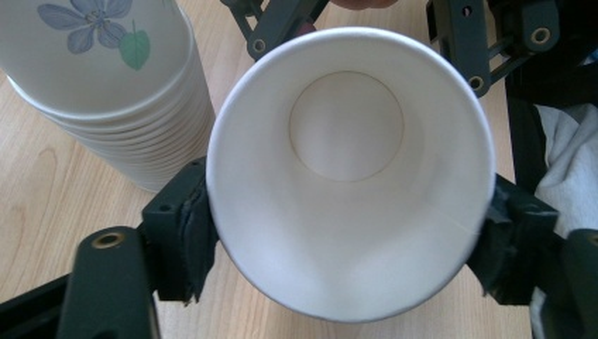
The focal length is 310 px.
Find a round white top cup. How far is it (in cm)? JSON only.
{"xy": [351, 156], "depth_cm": 14.0}
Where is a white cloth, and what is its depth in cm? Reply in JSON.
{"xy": [567, 187], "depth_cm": 22.6}
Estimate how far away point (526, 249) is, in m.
0.07
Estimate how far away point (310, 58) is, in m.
0.08
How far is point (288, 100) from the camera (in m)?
0.11
